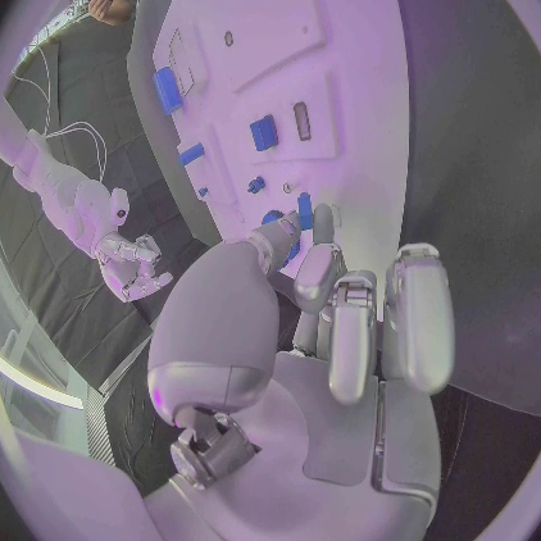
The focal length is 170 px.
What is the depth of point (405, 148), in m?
0.090
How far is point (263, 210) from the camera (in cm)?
22.8
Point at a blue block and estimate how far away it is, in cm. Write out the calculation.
Pixel: (264, 132)
Opposite edges: (261, 120), (268, 147)
Apparent size = sqrt((268 - 261)^2 + (147 - 120)^2) = 28 px
Real size: about 2.0 cm
Depth = focal length * real size / apparent size = 170 * 2.0 / 28 = 12.1 cm
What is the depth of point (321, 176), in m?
0.146
